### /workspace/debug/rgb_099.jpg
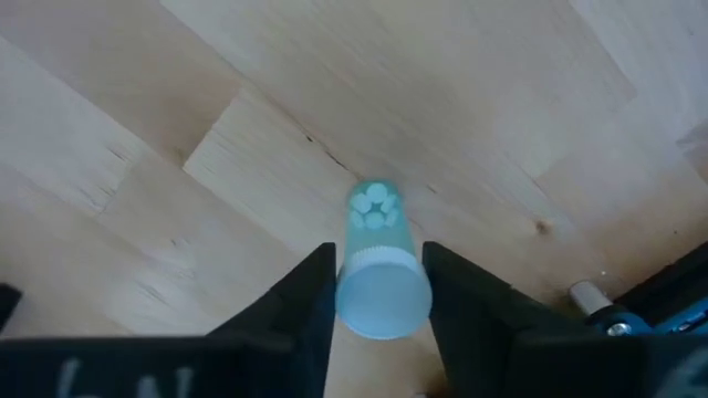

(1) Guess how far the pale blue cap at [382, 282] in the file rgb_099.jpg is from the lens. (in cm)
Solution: About 8.9 cm.
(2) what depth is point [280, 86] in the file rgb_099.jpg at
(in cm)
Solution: About 13.2 cm.
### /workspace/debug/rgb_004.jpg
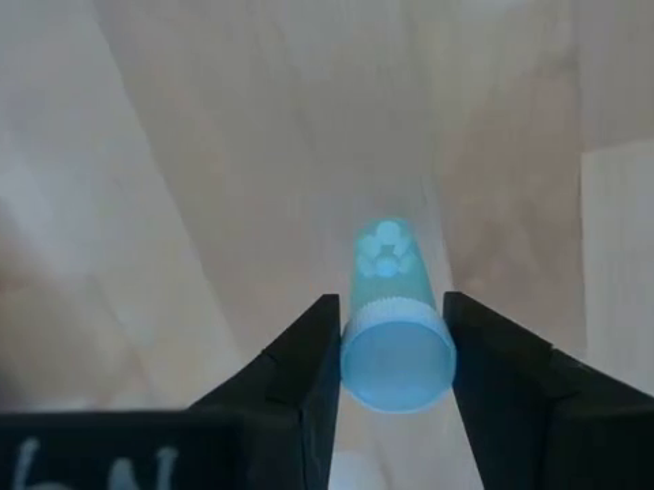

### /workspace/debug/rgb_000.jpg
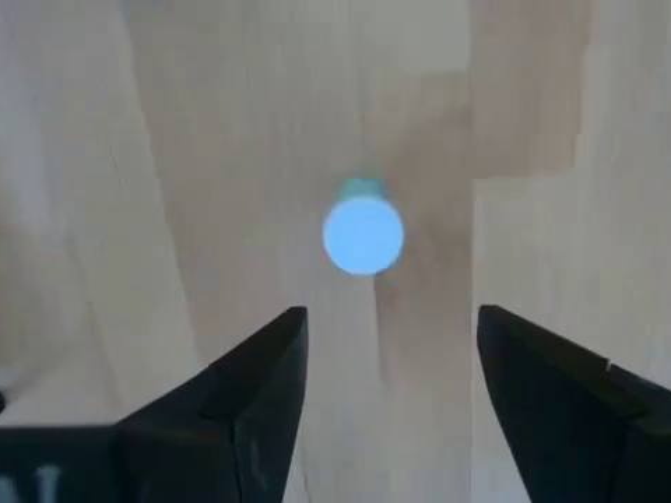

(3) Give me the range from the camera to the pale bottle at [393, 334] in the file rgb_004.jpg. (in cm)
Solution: About 8.9 cm.
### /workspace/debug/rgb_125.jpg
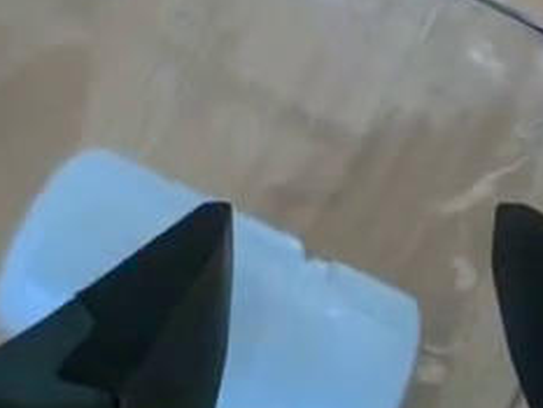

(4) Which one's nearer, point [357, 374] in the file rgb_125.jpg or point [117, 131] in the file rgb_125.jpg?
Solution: Point [357, 374] in the file rgb_125.jpg.
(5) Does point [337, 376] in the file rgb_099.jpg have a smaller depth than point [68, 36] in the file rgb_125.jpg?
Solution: No.
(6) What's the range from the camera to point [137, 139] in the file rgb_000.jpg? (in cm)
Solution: About 19.9 cm.
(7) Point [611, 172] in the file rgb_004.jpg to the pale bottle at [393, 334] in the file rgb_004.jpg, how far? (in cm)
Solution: About 10.3 cm.
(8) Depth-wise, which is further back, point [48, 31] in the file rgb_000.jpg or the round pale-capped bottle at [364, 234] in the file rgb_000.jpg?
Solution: Point [48, 31] in the file rgb_000.jpg.
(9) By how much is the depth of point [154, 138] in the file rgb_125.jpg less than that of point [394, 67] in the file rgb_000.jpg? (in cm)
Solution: 3.8 cm.
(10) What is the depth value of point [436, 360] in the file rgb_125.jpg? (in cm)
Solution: About 14.6 cm.
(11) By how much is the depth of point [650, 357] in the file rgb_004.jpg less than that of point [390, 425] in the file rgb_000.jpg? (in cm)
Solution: 8.0 cm.
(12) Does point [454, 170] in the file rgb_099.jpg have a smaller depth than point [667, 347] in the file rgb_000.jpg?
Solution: Yes.
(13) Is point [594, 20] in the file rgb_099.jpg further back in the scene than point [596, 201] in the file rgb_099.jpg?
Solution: No.
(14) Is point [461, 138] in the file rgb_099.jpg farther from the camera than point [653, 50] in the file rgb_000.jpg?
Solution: No.
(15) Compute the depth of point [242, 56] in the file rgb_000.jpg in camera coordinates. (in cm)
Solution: About 18.7 cm.
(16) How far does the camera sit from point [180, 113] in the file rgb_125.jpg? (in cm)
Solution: About 15.0 cm.
